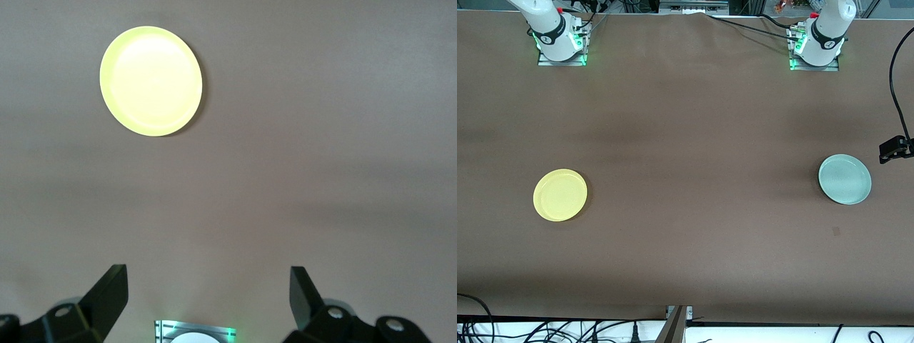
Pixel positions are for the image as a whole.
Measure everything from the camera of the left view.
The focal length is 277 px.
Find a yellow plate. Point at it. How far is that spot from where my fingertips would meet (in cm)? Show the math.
Where the fingertips would meet: pixel (211, 273), depth ≈ 16.4 cm
Yellow plate: pixel (150, 81), depth ≈ 49.6 cm
Forward = object depth − fingertip depth = 49.6 − 16.4 = 33.2 cm
Right of the fingertips ≈ -13.2 cm
Down from the fingertips ≈ -22.5 cm
Distance = √(forward² + right² + down²) = √(33.2² + (-13.2)² + (-22.5)²) = 42.2 cm
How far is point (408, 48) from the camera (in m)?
0.45
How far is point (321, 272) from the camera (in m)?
0.58
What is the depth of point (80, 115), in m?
0.53
